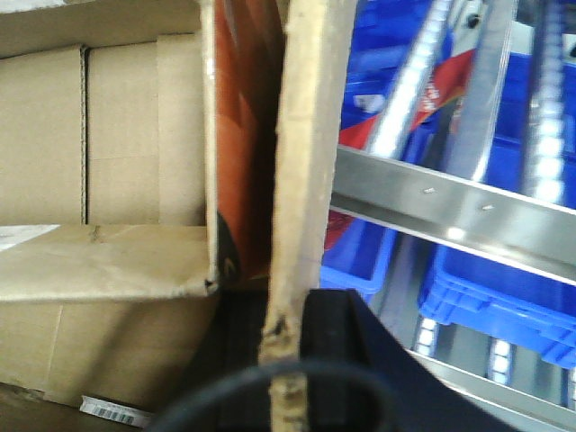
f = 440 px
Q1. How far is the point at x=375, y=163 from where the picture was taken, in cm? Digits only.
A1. 41.4

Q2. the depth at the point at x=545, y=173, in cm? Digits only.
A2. 44.6

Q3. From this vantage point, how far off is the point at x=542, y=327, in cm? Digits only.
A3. 76.7

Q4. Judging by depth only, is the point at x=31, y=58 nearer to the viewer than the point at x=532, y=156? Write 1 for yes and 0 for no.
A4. 1

